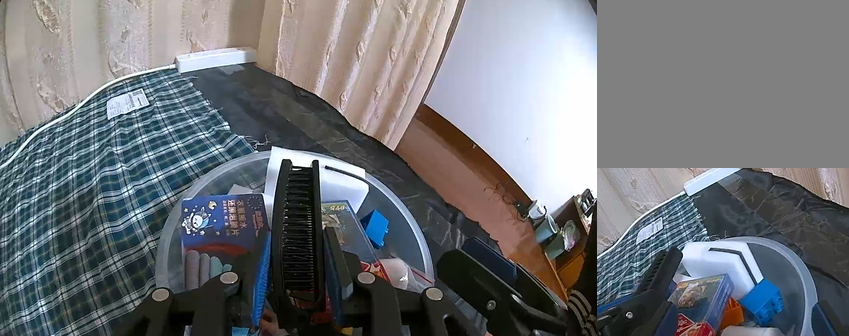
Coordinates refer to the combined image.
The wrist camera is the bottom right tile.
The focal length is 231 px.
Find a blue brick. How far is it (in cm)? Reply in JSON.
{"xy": [764, 302], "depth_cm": 19.2}
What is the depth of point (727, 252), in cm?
21.5
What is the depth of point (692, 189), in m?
0.58
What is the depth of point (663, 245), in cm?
43.2
